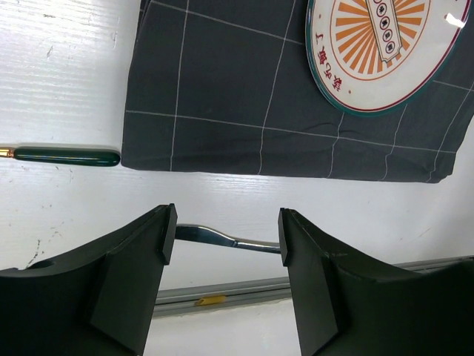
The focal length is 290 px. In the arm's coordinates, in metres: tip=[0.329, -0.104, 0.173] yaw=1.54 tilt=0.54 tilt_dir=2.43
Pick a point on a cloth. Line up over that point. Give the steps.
Cloth: pixel (224, 98)
Going straight down, the gripper lands at: (174, 130)
Offset right in the picture ~ 0.051 m
Offset up in the picture ~ 0.026 m
Picture right, in the arm's axes = (cos(yaw), sin(yaw)) = (cos(1.54), sin(1.54)) = (0.031, 1.000)
Picture up, in the arm's axes = (-sin(yaw), cos(yaw)) = (-1.000, 0.031)
Move = offset right * picture right + offset up * picture up = 0.051 * (0.031, 1.000) + 0.026 * (-1.000, 0.031) = (-0.024, 0.052) m
Target = tip + move = (0.329, -0.104) + (-0.024, 0.052) = (0.305, -0.052) m
Distance to move = sqrt((-0.024)**2 + 0.052**2) = 0.057 m
Lined up before moving (within 0.02 m)? 0.057 >= 0.02, so no
